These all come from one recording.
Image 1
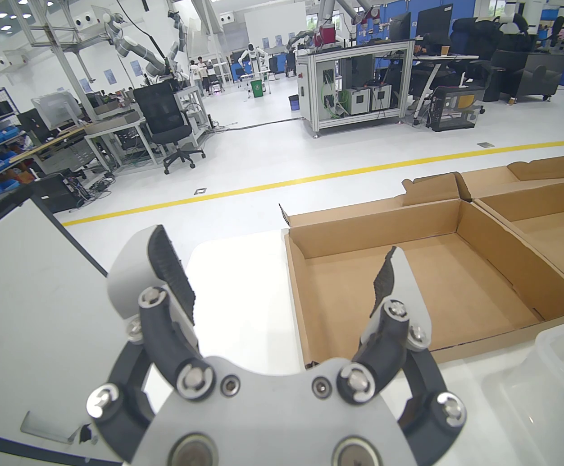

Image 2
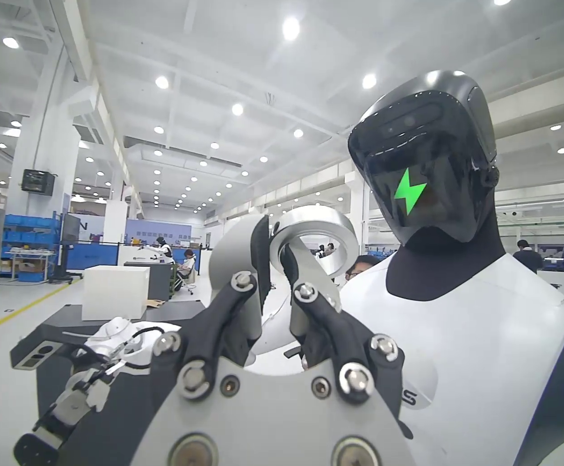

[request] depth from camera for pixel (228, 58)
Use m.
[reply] It's roughly 4.25m from the lens.
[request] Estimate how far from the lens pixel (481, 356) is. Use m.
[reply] I'd say 0.19m.
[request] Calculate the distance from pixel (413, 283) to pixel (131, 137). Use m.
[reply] Best guess: 8.91m.
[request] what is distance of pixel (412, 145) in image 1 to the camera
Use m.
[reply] It's 2.33m away.
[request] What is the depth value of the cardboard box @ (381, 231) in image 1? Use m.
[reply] Its depth is about 0.39m.
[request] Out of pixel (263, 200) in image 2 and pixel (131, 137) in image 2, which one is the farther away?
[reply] Pixel (263, 200) in image 2 sits farther back.
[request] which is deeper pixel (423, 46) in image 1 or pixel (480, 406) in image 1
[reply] pixel (423, 46) in image 1
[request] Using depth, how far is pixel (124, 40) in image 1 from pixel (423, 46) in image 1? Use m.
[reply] My estimate is 3.64m.
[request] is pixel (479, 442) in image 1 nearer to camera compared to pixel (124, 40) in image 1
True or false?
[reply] true
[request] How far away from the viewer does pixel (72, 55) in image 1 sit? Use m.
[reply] Roughly 2.96m.
